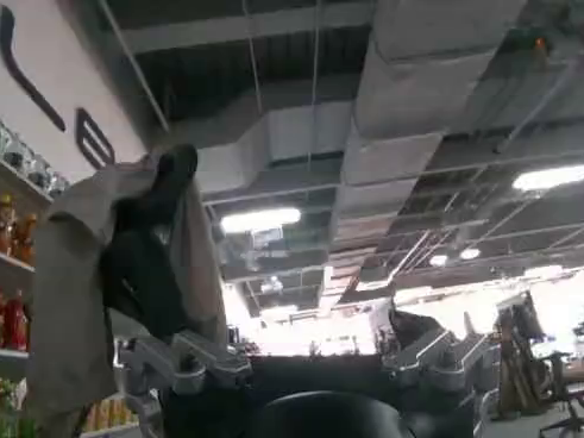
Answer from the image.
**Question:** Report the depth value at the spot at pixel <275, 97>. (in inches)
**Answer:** The distance between the lens and the spot at pixel <275, 97> is 19.3 in.

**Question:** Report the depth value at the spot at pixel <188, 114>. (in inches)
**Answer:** The distance between the lens and the spot at pixel <188, 114> is 19.9 in.

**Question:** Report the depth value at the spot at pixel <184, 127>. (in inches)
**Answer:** The distance between the lens and the spot at pixel <184, 127> is 19.6 in.

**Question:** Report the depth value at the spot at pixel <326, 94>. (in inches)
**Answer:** The distance between the lens and the spot at pixel <326, 94> is 18.9 in.

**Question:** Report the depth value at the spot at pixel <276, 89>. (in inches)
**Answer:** The distance between the lens and the spot at pixel <276, 89> is 19.3 in.

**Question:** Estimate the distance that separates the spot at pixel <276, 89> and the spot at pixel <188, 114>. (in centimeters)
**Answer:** Taking depth into account, the spot at pixel <276, 89> and the spot at pixel <188, 114> are 11.9 cm apart.

